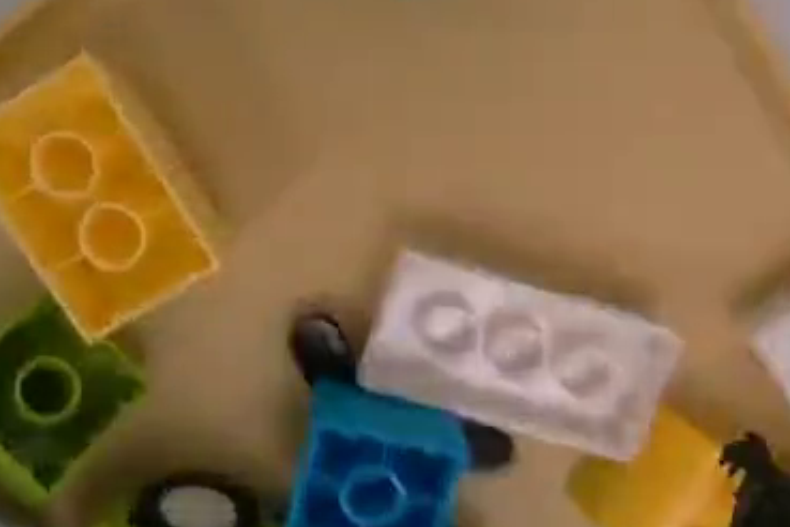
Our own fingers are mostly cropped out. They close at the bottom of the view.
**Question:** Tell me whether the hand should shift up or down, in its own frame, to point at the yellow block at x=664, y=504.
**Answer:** down

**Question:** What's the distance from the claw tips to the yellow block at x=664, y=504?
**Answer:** ~0.121 metres

